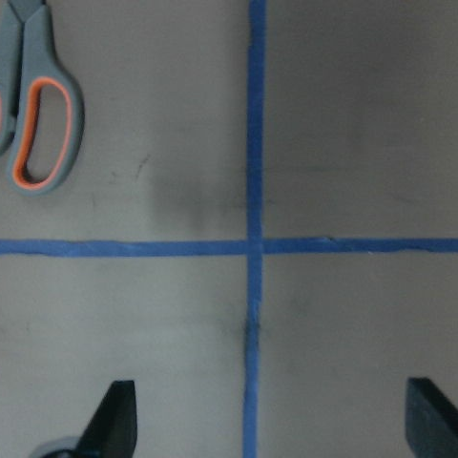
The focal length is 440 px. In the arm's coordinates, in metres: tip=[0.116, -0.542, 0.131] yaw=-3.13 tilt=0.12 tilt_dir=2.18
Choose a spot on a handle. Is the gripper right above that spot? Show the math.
Handle: pixel (43, 71)
Going straight down, the gripper lands at: (238, 276)
Offset right in the picture ≈ -0.113 m
Offset up in the picture ≈ 0.129 m
Picture right, in the arm's axes = (cos(yaw), sin(yaw)) = (cos(-3.13), sin(-3.13)) = (-1.000, -0.012)
Picture up, in the arm's axes = (-sin(yaw), cos(yaw)) = (0.012, -1.000)
Move = offset right × picture right + offset up × picture up = -0.113 × (-1.000, -0.012) + 0.129 × (0.012, -1.000) = (0.115, -0.128) m
New position = tip + move = (0.116, -0.542) + (0.115, -0.128) = (0.231, -0.670) m
Length of the move = √(0.115² + (-0.128)²) = 0.172 m
Lined up (within 0.02 m)? 0.172 ≥ 0.02, so no
